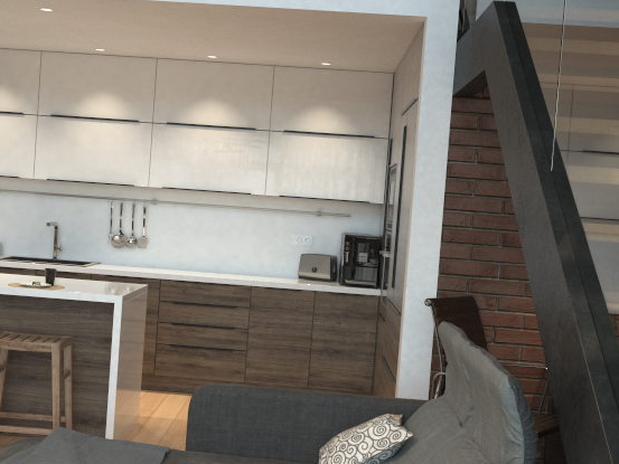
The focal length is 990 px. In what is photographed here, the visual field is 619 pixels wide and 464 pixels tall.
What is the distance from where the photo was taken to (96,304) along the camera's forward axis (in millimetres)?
5391

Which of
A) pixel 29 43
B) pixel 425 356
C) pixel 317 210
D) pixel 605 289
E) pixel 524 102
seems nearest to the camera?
pixel 605 289

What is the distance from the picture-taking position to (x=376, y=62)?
6751 mm

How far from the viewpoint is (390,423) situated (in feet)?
11.7

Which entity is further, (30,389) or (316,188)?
(316,188)

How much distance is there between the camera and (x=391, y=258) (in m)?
6.25

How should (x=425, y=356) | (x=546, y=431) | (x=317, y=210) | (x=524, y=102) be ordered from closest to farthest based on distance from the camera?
(x=524, y=102) → (x=546, y=431) → (x=425, y=356) → (x=317, y=210)

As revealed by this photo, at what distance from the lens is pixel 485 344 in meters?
5.07

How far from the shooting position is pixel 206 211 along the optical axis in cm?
756

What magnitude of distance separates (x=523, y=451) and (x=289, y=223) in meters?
5.07

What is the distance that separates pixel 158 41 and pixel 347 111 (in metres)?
1.51

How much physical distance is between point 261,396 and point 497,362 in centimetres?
133

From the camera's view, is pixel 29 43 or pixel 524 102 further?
pixel 29 43

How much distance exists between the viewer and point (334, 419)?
3864 millimetres

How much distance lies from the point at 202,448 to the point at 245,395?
274 millimetres

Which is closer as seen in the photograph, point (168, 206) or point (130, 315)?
point (130, 315)

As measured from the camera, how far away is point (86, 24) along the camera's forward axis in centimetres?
596

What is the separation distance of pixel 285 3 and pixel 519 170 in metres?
2.23

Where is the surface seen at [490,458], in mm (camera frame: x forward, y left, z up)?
(2810, -507, -637)

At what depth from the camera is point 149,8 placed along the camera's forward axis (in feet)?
17.6

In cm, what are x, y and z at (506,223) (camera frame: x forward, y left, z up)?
(515, -101, 5)

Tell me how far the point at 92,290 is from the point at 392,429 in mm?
2387

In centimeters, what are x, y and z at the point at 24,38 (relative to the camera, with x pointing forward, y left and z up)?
(669, 195, 132)
